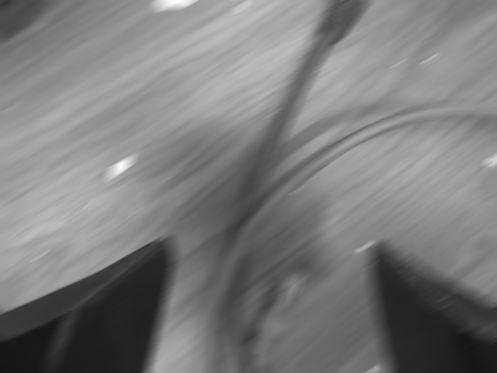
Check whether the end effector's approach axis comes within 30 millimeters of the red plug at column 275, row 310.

no

